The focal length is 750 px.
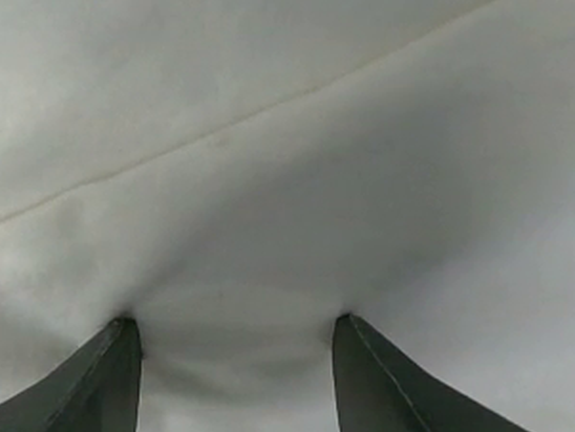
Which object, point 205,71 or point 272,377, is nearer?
point 205,71

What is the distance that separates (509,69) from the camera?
0.128 meters

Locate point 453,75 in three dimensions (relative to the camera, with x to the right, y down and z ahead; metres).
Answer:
(0.028, -0.023, 0.127)

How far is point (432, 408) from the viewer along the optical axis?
94mm

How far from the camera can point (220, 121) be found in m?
0.126

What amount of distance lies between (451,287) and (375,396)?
0.051m

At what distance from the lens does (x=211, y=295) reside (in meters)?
0.141

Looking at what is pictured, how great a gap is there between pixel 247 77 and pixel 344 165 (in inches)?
0.92

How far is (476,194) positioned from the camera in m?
0.139

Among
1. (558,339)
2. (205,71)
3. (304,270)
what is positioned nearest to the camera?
(205,71)

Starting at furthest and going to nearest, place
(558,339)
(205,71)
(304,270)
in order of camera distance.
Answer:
(558,339)
(304,270)
(205,71)

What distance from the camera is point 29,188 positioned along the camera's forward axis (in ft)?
0.413

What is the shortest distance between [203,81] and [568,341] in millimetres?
99

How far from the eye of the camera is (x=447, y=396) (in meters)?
0.100

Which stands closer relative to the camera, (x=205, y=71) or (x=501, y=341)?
(x=205, y=71)

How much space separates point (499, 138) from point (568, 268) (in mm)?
36

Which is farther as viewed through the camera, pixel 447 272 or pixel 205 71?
pixel 447 272

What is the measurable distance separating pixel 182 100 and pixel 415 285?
59 millimetres

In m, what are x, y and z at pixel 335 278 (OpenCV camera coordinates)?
(0.009, 0.012, 0.145)

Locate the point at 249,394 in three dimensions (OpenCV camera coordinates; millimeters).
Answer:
(-8, 38, 157)

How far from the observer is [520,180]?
0.139m

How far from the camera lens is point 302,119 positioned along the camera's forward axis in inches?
4.98

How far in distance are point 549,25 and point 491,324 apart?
0.203 ft
